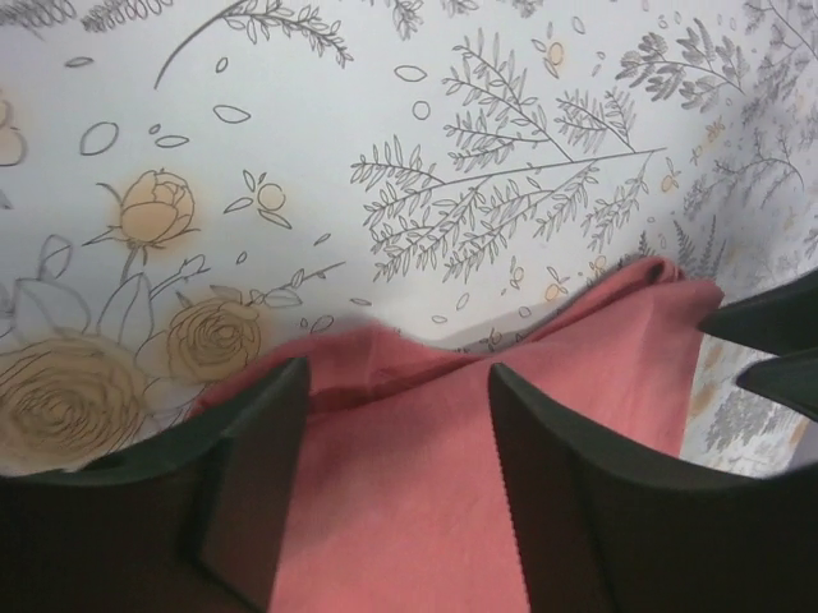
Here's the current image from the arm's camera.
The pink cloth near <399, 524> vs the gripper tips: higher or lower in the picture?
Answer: Lower.
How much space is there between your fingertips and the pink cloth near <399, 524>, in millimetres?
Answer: 63 millimetres.
